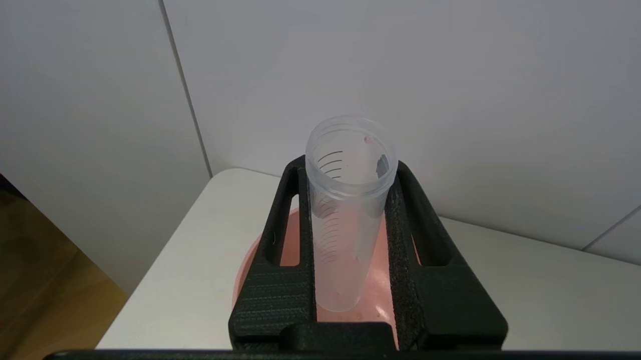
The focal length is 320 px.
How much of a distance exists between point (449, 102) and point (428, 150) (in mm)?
51

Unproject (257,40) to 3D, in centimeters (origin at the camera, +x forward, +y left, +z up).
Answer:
(24.1, 4.5, 10.3)

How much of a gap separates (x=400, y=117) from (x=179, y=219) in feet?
1.246

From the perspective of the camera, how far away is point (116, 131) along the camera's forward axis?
35.8 cm

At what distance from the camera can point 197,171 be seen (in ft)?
1.269

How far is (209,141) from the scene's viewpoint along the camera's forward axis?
0.340m

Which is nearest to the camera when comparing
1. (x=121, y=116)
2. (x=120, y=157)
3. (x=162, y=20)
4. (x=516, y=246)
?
(x=162, y=20)

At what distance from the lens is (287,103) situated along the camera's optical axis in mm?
280

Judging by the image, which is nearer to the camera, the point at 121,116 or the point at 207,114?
the point at 207,114

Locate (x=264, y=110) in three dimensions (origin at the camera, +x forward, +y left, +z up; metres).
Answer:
(0.292, 0.048, 0.061)

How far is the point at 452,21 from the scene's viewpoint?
7.88 inches

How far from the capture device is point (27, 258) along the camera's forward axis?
114.5 cm

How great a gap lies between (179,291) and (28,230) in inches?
53.60

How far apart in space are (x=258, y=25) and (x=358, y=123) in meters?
0.156

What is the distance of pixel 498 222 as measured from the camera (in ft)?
1.066

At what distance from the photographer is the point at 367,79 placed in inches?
9.63

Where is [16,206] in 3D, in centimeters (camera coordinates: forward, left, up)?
(128.6, 121.0, -11.5)

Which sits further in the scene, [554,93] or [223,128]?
[223,128]

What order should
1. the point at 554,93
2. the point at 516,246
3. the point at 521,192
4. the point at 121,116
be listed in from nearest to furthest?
the point at 554,93 → the point at 521,192 → the point at 516,246 → the point at 121,116

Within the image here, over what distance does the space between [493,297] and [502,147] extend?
131 mm

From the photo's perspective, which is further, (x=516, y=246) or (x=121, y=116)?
(x=121, y=116)

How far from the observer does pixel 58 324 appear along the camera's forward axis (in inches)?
39.32

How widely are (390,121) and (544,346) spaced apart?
218mm
